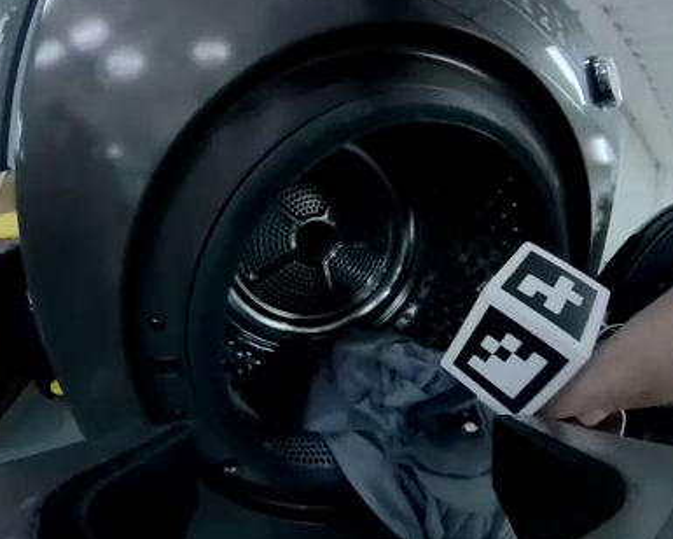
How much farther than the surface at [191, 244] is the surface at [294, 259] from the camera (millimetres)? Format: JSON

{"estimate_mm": 500}

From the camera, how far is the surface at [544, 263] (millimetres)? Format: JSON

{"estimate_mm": 139}

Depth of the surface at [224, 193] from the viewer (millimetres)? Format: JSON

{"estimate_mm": 133}

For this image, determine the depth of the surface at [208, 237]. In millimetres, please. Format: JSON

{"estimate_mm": 137}

